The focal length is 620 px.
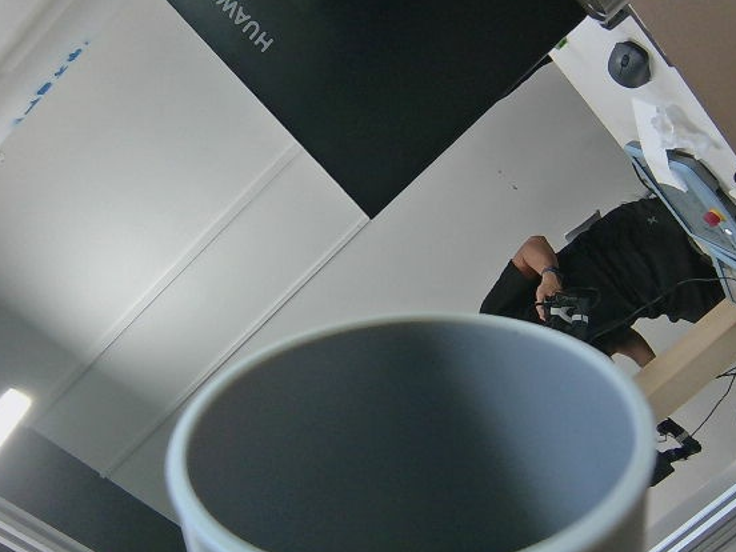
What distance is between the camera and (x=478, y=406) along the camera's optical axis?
138 millimetres

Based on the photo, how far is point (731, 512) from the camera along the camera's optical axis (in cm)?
87.2

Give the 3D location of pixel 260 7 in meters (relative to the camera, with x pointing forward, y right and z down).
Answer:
(0.681, -0.120, -0.300)

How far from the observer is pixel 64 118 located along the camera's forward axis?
250.6cm

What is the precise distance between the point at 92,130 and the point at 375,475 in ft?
8.907

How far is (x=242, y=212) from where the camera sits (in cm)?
265.5

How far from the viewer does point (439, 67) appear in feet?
2.174

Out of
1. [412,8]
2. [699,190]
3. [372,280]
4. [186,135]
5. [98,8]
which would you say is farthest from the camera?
[372,280]

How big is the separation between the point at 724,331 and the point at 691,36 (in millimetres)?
1180

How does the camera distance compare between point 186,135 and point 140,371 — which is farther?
point 140,371

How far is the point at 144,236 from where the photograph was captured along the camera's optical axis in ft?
8.747

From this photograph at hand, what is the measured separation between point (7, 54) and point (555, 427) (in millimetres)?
2400

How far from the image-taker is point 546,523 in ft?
0.441

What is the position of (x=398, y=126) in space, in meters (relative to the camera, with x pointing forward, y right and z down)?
(0.673, 0.033, -0.165)

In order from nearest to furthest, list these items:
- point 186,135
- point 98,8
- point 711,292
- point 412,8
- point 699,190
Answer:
point 412,8, point 699,190, point 711,292, point 98,8, point 186,135

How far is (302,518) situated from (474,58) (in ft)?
2.009

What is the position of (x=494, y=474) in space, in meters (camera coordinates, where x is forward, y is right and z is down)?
(0.141, 0.029, 0.045)

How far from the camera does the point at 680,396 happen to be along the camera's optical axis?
1.588 m

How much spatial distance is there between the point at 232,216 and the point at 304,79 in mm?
2043

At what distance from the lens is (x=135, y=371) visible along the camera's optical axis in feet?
9.373

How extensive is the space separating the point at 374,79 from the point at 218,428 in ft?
1.997

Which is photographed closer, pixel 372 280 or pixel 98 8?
pixel 98 8

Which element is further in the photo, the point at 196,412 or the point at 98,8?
the point at 98,8
